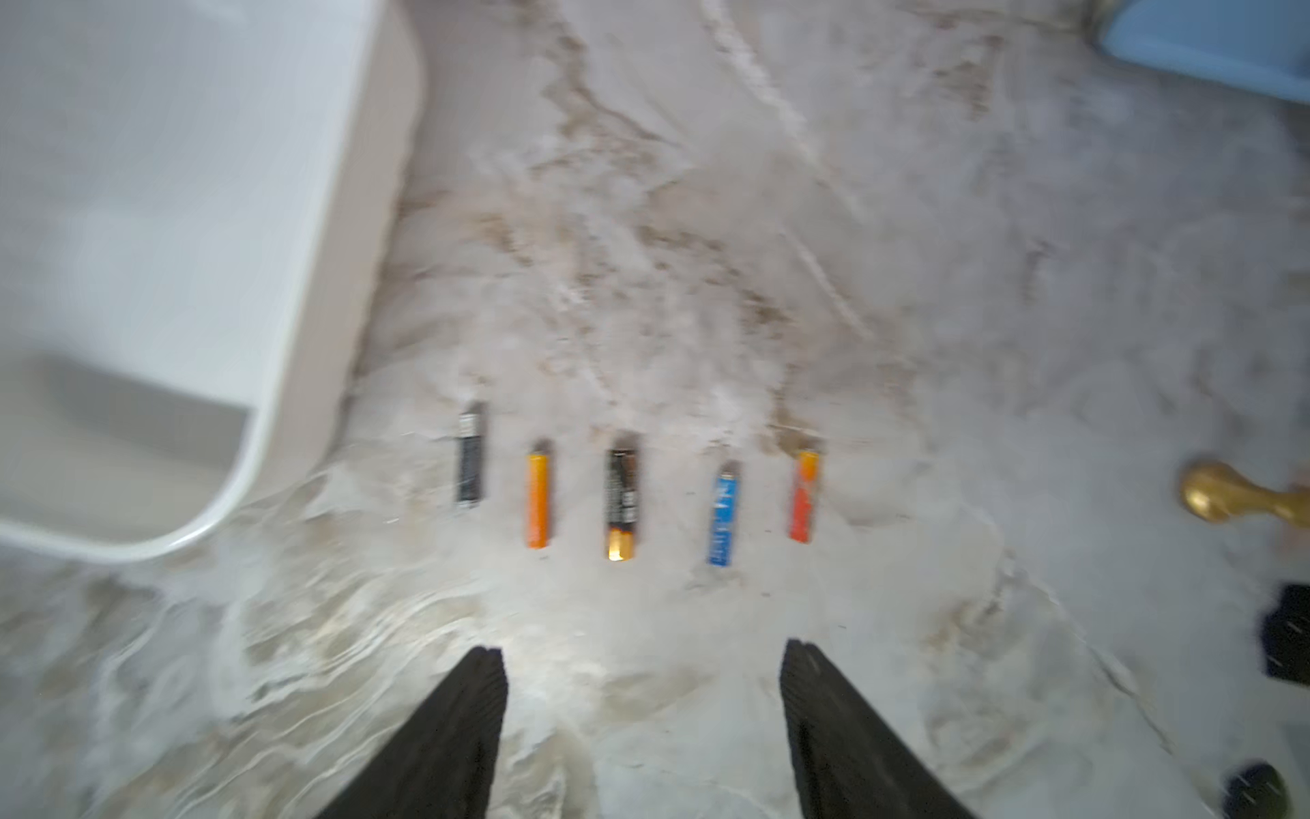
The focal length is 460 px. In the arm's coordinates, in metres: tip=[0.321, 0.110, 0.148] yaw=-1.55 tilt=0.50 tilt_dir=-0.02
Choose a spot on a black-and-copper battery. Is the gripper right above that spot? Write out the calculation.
Black-and-copper battery: pixel (621, 470)
Spot straight below the gripper: (642, 527)
Offset right in the picture ≈ -0.010 m
Offset up in the picture ≈ 0.027 m
Picture right, in the arm's axes = (cos(yaw), sin(yaw)) = (cos(-1.55), sin(-1.55)) = (0.021, -1.000)
Picture up, in the arm's axes = (-sin(yaw), cos(yaw)) = (1.000, 0.021)
Move = offset right * picture right + offset up * picture up = -0.010 * (0.021, -1.000) + 0.027 * (1.000, 0.021) = (0.027, 0.011) m
Goal = tip + move = (0.321, 0.110) + (0.027, 0.011) = (0.348, 0.121) m
Distance to move = sqrt(0.027^2 + 0.011^2) = 0.029 m
Lined up (within 0.02 m)? 0.029 >= 0.02, so no
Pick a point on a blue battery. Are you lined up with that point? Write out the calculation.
Blue battery: pixel (725, 487)
Spot straight below the gripper: (642, 527)
Offset right in the picture ≈ 0.040 m
Offset up in the picture ≈ 0.019 m
Picture right, in the arm's axes = (cos(yaw), sin(yaw)) = (cos(-1.55), sin(-1.55)) = (0.021, -1.000)
Picture up, in the arm's axes = (-sin(yaw), cos(yaw)) = (1.000, 0.021)
Move = offset right * picture right + offset up * picture up = 0.040 * (0.021, -1.000) + 0.019 * (1.000, 0.021) = (0.020, -0.040) m
Goal = tip + move = (0.321, 0.110) + (0.020, -0.040) = (0.341, 0.070) m
Distance to move = sqrt(0.020^2 + (-0.040)^2) = 0.045 m
Lined up (within 0.02 m)? 0.045 >= 0.02, so no
